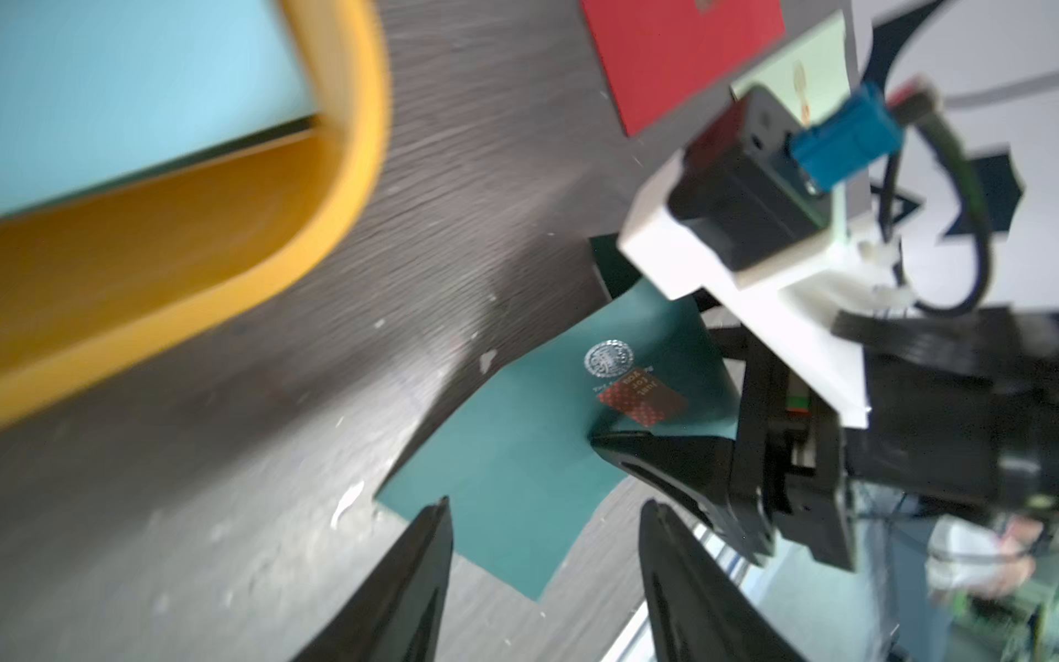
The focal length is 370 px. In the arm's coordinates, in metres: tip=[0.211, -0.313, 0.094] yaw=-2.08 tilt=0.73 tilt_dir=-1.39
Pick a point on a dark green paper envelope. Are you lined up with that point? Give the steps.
Dark green paper envelope: at (516, 467)
Going straight down, the gripper lands at: (435, 442)
Gap right in the picture ≈ 0.041 m
Gap up in the picture ≈ -0.020 m
Picture right, in the arm's axes = (cos(yaw), sin(yaw)) = (cos(-2.08), sin(-2.08)) = (-0.487, -0.873)
Picture up, in the arm's axes = (-sin(yaw), cos(yaw)) = (0.873, -0.487)
Move = gap right × picture right + gap up × picture up = 0.041 × (-0.487, -0.873) + (-0.020) × (0.873, -0.487) = (-0.037, -0.026) m
New position = tip + move = (0.211, -0.313) + (-0.037, -0.026) = (0.174, -0.339) m
Distance to move = √((-0.037)² + (-0.026)²) = 0.045 m
Lined up (within 0.02 m)? 0.045 ≥ 0.02, so no
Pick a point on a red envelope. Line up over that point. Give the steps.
Red envelope: at (667, 47)
Going straight down, the gripper lands at: (435, 442)
Gap right in the picture ≈ 0.147 m
Gap up in the picture ≈ 0.205 m
Picture right, in the arm's axes = (cos(yaw), sin(yaw)) = (cos(-2.08), sin(-2.08)) = (-0.487, -0.873)
Picture up, in the arm's axes = (-sin(yaw), cos(yaw)) = (0.873, -0.487)
Move = gap right × picture right + gap up × picture up = 0.147 × (-0.487, -0.873) + 0.205 × (0.873, -0.487) = (0.107, -0.228) m
New position = tip + move = (0.211, -0.313) + (0.107, -0.228) = (0.318, -0.541) m
Distance to move = √(0.107² + (-0.228)²) = 0.252 m
Already lined up (within 0.02 m)? 0.252 ≥ 0.02, so no
